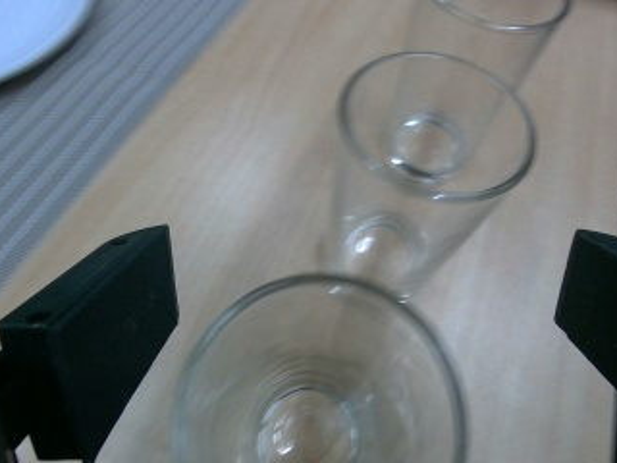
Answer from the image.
[request] I want to know how far the point at x=203, y=157 is from the camera.
[1] 53.0 centimetres
[2] 25.5 centimetres
[reply] 2
[request] The point at x=74, y=51 closer than the point at x=531, y=396?
[1] Yes
[2] No
[reply] 2
[request] What's the z-distance of the point at x=222, y=163 from the camera?
[1] 25.3 centimetres
[2] 54.1 centimetres
[3] 37.0 centimetres
[reply] 1
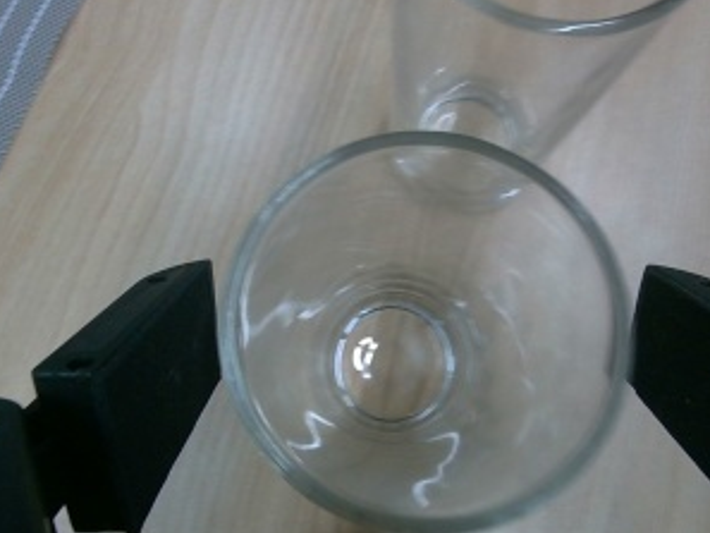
[request] I want to know how far the point at x=173, y=135 is from the camera.
[1] 35.4 centimetres
[2] 59.9 centimetres
[3] 20.9 centimetres
[reply] 3
[request] The point at x=620, y=244 closer than the point at x=108, y=323?
[1] Yes
[2] No
[reply] 2
[request] What's the z-distance of the point at x=75, y=175 from the camera?
[1] 20.7 centimetres
[2] 38.1 centimetres
[reply] 1
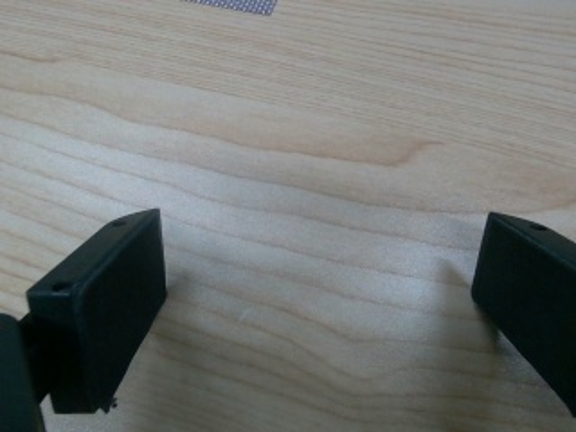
[request] I want to know how far the point at x=324, y=366 is from the camera.
[1] 4.4 centimetres
[2] 12.4 centimetres
[3] 7.4 centimetres
[4] 2.6 centimetres
[reply] 2
[request] The point at x=472, y=71 closer than the point at x=456, y=351?
[1] Yes
[2] No
[reply] 2
[request] What's the z-distance of the point at x=486, y=198 from the camera?
[1] 14.4 centimetres
[2] 8.1 centimetres
[reply] 1
